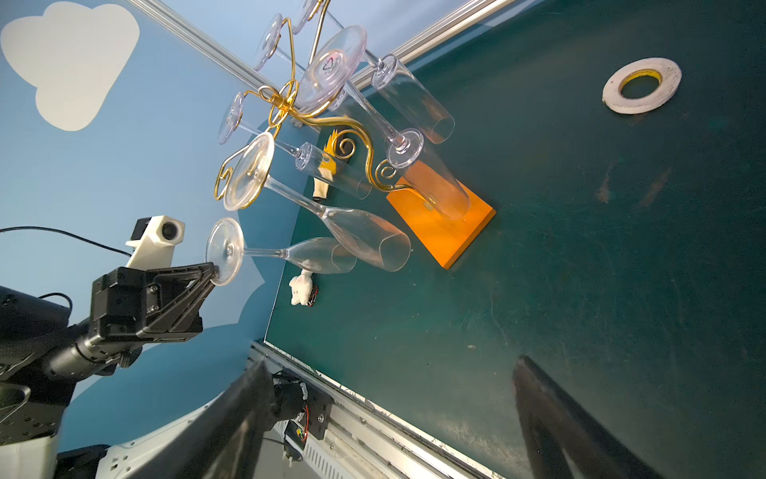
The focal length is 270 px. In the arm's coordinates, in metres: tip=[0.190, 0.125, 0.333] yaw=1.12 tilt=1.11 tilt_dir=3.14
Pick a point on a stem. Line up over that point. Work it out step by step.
Stem: at (309, 203)
Spot straight below the gripper: (566, 366)
Offset right in the image ~ -0.156 m
Offset up in the image ~ 0.150 m
Image right, in the arm's axes = (cos(yaw), sin(yaw)) = (cos(1.12), sin(1.12)) = (0.436, 0.900)
Image up, in the arm's axes = (-sin(yaw), cos(yaw)) = (-0.900, 0.436)
Move = offset right * image right + offset up * image up = -0.156 * (0.436, 0.900) + 0.150 * (-0.900, 0.436) = (-0.203, -0.075) m
Target = tip + move = (0.190, 0.125) + (-0.203, -0.075) = (-0.013, 0.050) m
Distance to move = sqrt((-0.203)**2 + (-0.075)**2) = 0.216 m
Already lined up (within 0.02 m)? 0.216 >= 0.02, so no
